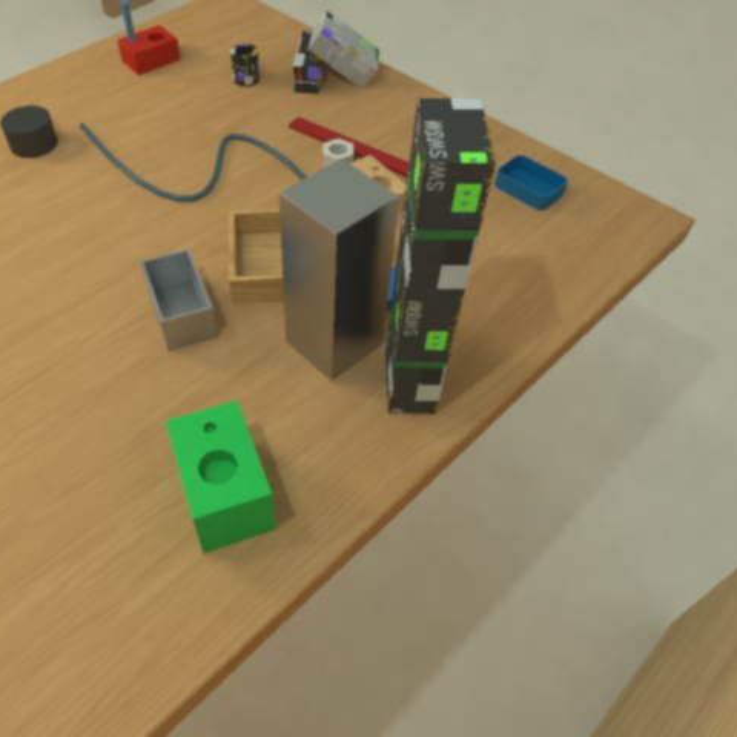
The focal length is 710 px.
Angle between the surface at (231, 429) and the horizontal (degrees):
0
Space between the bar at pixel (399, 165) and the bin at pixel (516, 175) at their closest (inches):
2.8
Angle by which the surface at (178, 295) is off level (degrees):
0
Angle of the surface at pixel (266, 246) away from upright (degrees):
90
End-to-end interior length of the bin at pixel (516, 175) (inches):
2.4
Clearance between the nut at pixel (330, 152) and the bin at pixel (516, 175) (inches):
5.9
